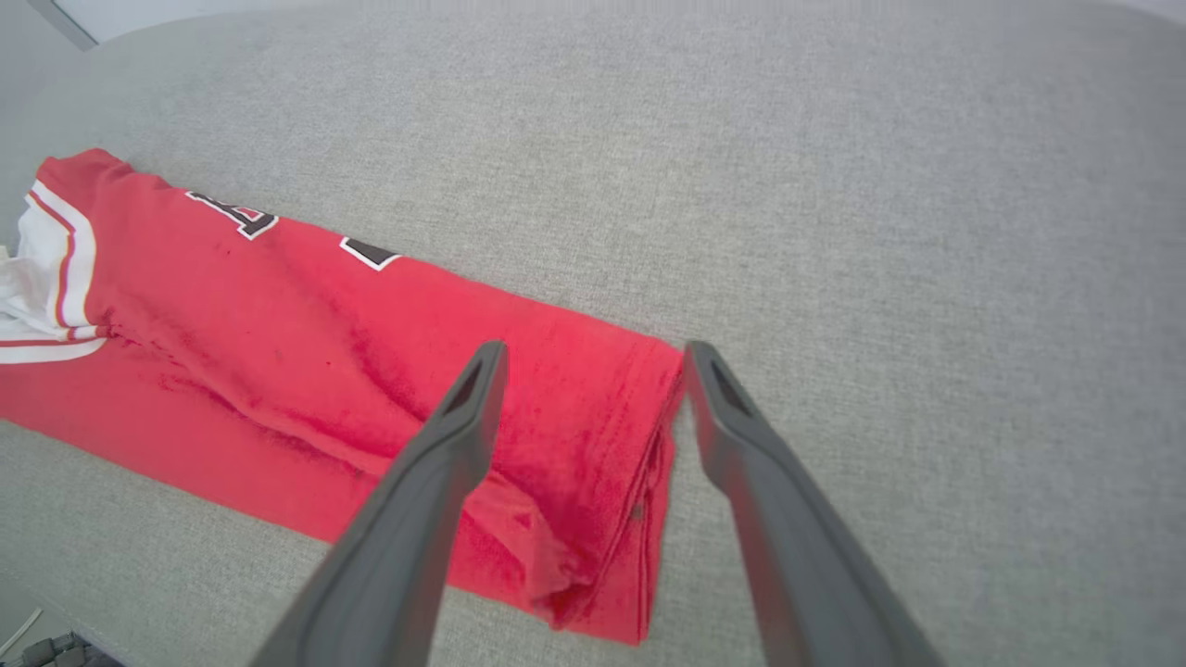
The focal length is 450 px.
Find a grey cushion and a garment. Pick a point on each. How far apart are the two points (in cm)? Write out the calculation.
Grey cushion: at (858, 193), depth ≈ 21.1 cm
Garment: at (236, 350), depth ≈ 20.3 cm
Offset across the image ≈ 29.7 cm
Depth offset = 21.1 - 20.3 = 0.8 cm
Straight-line distance = sqrt(offset across the image^2 + depth offset^2) = sqrt(29.7^2 + 0.8^2) = 29.7 cm
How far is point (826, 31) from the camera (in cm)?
27.2
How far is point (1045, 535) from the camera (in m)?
0.14
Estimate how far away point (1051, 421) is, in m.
0.16
